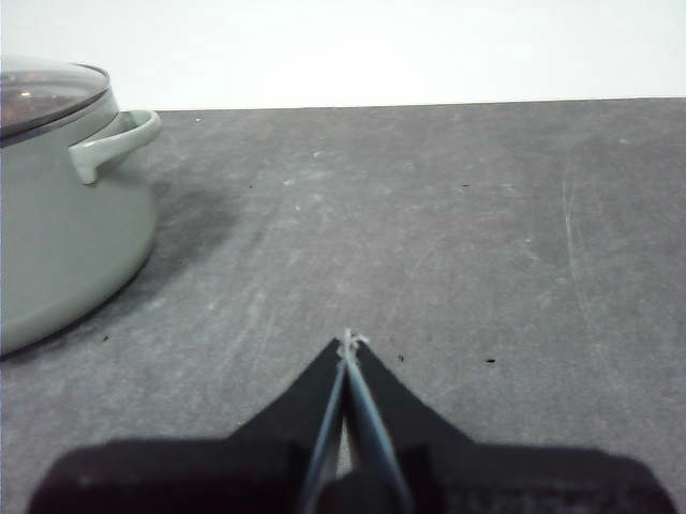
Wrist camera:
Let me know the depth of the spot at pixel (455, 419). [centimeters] 25.2 centimeters
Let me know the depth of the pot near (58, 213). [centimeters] 28.5 centimeters
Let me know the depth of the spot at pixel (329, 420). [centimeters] 9.3 centimeters
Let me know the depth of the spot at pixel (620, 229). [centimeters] 39.7 centimeters
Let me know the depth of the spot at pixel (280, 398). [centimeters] 9.3 centimeters
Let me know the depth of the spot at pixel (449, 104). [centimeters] 71.4 centimeters
